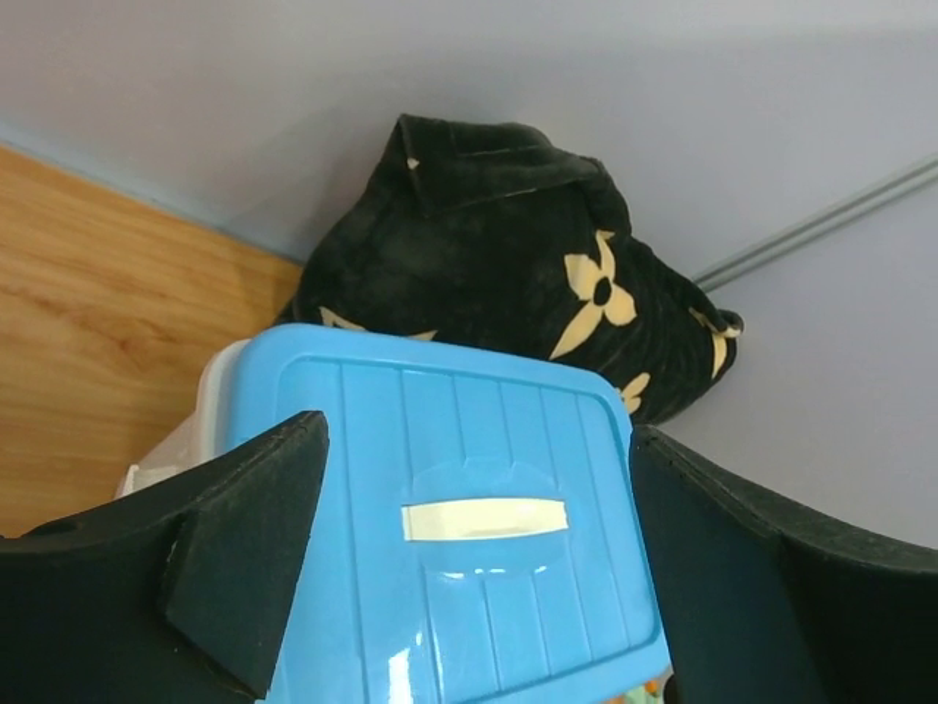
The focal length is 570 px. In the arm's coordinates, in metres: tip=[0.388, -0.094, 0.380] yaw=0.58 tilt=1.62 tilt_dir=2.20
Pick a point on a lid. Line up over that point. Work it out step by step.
Lid: pixel (477, 568)
Going straight down, the gripper lands at: (6, 676)
Offset right in the picture ≈ 0.160 m
Offset up in the picture ≈ 0.058 m
Picture right, in the arm's axes = (cos(yaw), sin(yaw)) = (cos(0.58), sin(0.58)) = (0.836, 0.548)
Picture up, in the arm's axes = (-sin(yaw), cos(yaw)) = (-0.548, 0.836)
Move = offset right · picture right + offset up · picture up = 0.160 · (0.836, 0.548) + 0.058 · (-0.548, 0.836) = (0.102, 0.136) m
Target = tip + move = (0.388, -0.094) + (0.102, 0.136) = (0.490, 0.042) m
Length of the move = √(0.102² + 0.136²) = 0.170 m
Lined up before the move (within 0.02 m)? 0.170 ≥ 0.02, so no
